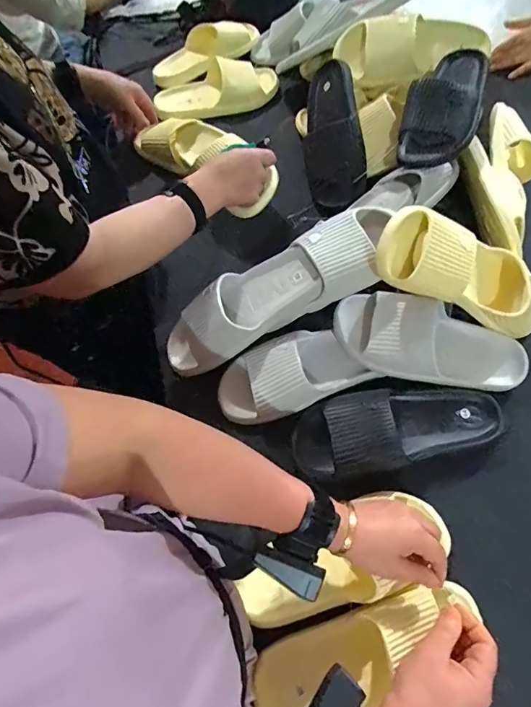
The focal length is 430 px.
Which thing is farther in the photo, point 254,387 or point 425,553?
point 254,387

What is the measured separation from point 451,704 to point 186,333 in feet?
1.630

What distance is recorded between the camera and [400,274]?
0.527 meters

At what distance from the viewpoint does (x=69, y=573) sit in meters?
0.216

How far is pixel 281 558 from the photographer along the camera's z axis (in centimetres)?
41.2

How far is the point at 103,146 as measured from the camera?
0.857 meters

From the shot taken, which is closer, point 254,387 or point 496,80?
point 254,387

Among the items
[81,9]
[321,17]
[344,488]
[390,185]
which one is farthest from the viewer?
[81,9]

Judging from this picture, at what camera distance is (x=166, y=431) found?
356mm

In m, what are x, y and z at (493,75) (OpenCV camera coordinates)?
(0.479, -0.585, 0.876)

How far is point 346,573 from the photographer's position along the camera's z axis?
497 mm

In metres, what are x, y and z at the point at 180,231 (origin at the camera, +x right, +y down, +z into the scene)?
(-0.105, -0.152, 0.542)

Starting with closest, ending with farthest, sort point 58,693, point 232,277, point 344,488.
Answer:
1. point 58,693
2. point 344,488
3. point 232,277

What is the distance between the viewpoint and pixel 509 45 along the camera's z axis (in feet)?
2.833

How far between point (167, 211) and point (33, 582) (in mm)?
431

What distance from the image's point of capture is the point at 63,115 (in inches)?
21.64

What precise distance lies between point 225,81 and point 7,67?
0.489 meters

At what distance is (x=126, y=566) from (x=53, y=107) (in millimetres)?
520

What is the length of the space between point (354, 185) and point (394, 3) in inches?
15.11

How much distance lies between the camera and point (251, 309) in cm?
59.6

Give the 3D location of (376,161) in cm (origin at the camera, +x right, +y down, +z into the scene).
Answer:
(18.6, -32.1, 71.0)

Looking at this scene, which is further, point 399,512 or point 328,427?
point 328,427

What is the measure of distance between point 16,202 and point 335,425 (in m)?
0.415
